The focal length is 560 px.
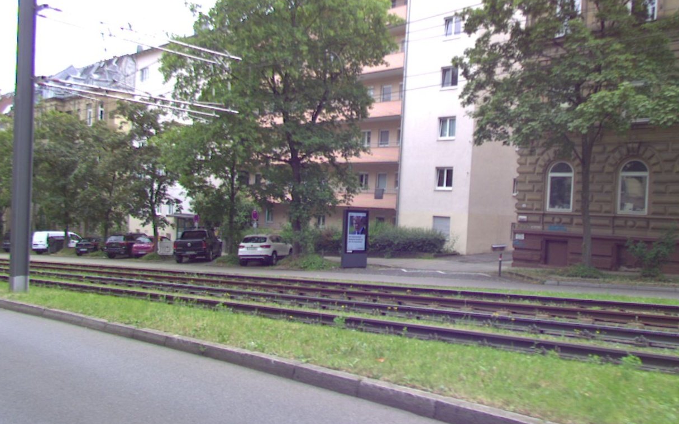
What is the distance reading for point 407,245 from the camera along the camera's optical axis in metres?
29.2

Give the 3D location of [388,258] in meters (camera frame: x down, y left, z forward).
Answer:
(2.46, -2.71, 29.87)

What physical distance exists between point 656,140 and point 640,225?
10.4ft

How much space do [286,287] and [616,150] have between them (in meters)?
14.2

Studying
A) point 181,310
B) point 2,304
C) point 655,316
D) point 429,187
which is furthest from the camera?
point 429,187

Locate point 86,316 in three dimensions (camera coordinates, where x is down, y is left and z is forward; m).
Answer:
(1.66, 4.10, 9.56)

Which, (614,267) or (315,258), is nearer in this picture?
(614,267)

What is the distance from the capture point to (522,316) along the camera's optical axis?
9676 millimetres

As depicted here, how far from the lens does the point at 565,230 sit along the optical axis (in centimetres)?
2268

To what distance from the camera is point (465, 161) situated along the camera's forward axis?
97.6 ft

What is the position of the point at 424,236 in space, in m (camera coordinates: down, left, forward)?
(1.26, -4.53, 29.05)

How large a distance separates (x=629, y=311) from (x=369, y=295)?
5230 mm

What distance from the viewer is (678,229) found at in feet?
53.8

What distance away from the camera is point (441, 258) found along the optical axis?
1122 inches

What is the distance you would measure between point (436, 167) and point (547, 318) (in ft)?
74.0

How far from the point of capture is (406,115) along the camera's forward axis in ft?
108

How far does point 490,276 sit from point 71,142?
37.1 metres

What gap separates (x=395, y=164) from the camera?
34419mm

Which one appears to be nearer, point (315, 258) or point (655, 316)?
point (655, 316)

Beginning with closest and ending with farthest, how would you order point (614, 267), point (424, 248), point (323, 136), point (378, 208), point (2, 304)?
point (2, 304) → point (614, 267) → point (323, 136) → point (424, 248) → point (378, 208)

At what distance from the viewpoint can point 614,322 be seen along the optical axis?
8569 mm

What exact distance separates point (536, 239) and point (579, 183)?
2962 millimetres

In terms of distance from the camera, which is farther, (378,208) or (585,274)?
(378,208)
